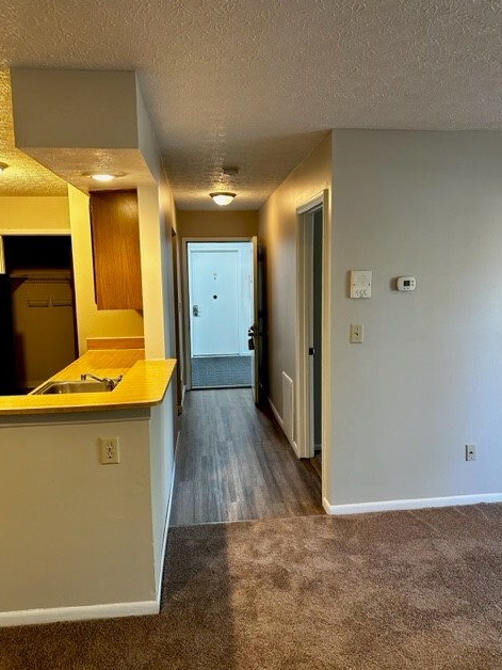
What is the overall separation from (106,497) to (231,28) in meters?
1.88

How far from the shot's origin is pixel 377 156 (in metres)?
2.65

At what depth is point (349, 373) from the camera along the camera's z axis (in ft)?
9.06

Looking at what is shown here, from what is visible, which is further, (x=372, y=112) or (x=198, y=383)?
(x=198, y=383)

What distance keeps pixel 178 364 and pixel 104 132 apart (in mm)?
3300

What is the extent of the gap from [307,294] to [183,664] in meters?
2.53

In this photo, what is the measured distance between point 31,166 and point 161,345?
1691 millimetres

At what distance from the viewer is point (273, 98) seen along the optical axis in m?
2.11

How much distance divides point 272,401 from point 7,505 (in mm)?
3488

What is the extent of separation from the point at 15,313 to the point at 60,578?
16.4ft

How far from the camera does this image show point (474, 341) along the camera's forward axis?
2864mm

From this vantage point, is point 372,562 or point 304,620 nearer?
point 304,620

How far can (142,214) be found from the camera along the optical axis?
2808 mm

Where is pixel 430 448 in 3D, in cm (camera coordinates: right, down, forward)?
(114, 73, 289)

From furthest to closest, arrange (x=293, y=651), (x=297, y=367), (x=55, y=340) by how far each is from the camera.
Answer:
(x=55, y=340) > (x=297, y=367) > (x=293, y=651)

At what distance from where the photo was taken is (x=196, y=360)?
8.60 meters

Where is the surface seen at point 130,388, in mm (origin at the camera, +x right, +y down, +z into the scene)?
(-576, 257, 2165)

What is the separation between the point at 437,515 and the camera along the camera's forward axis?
9.27ft

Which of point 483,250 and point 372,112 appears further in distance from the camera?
point 483,250

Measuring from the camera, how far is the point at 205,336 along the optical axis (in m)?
8.92

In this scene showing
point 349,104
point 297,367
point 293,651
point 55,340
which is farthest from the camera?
point 55,340

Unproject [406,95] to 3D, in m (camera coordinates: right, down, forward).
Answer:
(0.73, -1.12, 2.11)

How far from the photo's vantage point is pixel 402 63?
177 centimetres
